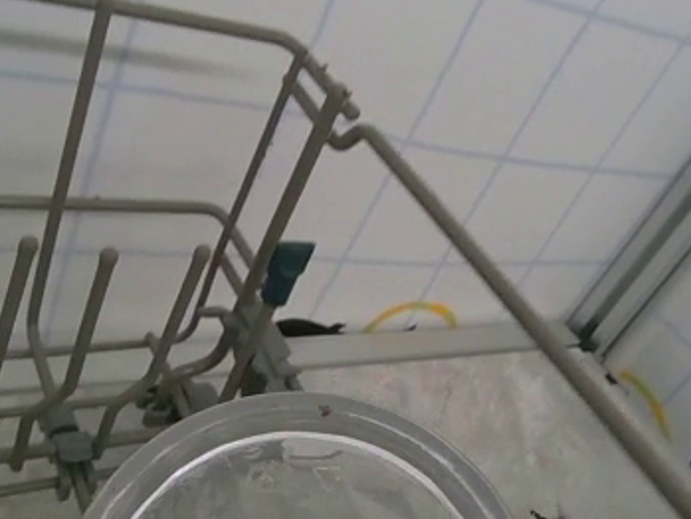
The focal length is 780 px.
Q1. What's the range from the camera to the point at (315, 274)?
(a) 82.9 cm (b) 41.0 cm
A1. b

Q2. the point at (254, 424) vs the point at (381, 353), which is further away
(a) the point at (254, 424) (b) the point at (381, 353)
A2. b

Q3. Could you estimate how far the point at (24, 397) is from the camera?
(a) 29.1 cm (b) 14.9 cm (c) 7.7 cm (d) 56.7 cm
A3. a

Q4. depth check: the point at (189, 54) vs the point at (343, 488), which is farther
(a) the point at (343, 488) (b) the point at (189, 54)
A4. b

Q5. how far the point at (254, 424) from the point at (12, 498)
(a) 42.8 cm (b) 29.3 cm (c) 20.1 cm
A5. c

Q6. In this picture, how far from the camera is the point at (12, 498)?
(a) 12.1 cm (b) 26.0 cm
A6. b

